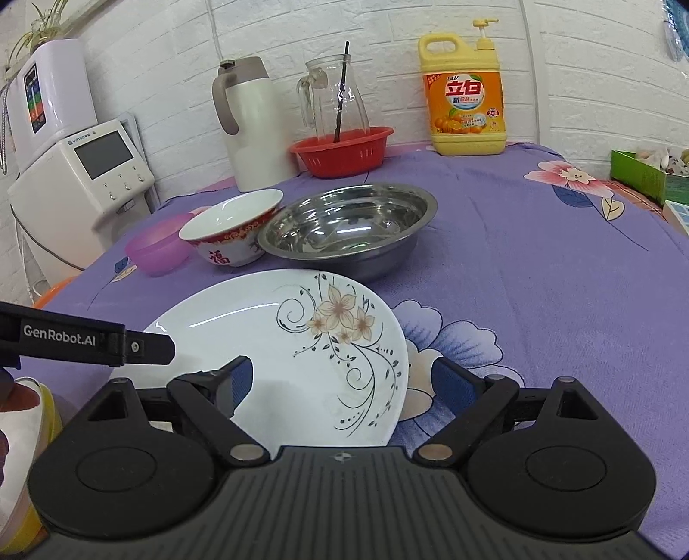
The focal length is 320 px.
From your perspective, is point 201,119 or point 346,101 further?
point 201,119

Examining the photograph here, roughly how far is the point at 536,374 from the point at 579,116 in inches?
27.91

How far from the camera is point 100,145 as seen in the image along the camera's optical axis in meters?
0.541

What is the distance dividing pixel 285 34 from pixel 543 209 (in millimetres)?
594

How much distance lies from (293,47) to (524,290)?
636 millimetres

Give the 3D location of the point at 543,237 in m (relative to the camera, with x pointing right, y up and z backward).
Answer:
(0.176, 0.039, -0.244)

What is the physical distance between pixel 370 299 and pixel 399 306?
0.043m

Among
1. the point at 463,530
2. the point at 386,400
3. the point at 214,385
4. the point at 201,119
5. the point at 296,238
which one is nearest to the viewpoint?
the point at 463,530

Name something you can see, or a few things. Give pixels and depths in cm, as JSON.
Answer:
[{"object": "purple plastic bowl", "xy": [157, 250], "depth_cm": 30.9}, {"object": "white flowered plate", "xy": [297, 349], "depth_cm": 18.7}, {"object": "steel bowl", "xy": [345, 228], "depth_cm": 28.4}]

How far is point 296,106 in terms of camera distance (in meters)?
0.602

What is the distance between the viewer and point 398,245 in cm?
20.4

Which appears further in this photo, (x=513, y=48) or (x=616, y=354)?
(x=513, y=48)

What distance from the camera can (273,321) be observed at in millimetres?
210

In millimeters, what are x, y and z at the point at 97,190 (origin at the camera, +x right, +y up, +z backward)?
(-539, 200, -523)

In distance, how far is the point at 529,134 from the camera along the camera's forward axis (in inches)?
22.25

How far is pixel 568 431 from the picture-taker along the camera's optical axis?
0.052m

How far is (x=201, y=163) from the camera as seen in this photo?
2.272 ft

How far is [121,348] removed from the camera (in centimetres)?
12.2
